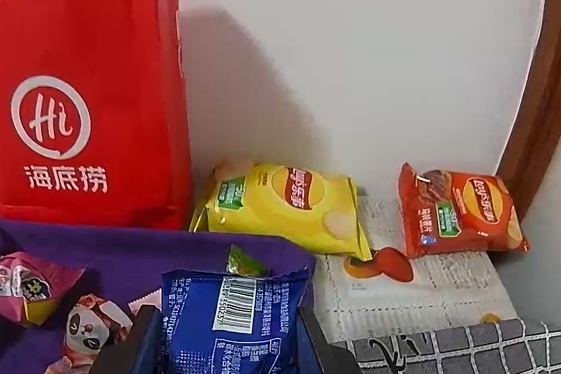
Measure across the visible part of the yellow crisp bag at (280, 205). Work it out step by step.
True span ≈ 16.1 cm
Edge pixels: (211, 192), (358, 220)
Span in the image = sqrt((358 - 211)^2 + (220 - 192)^2) = 150 px
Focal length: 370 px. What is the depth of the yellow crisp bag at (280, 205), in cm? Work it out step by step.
Distance from the camera = focal length * true span / span in the image = 370 * 16.1 / 150 = 39.7 cm
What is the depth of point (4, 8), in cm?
21.6
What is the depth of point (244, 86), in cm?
39.5
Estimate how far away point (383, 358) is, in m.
0.280
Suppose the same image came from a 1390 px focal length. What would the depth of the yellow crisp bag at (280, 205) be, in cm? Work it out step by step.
Distance from the camera = focal length * true span / span in the image = 1390 * 16.1 / 150 = 149.2 cm
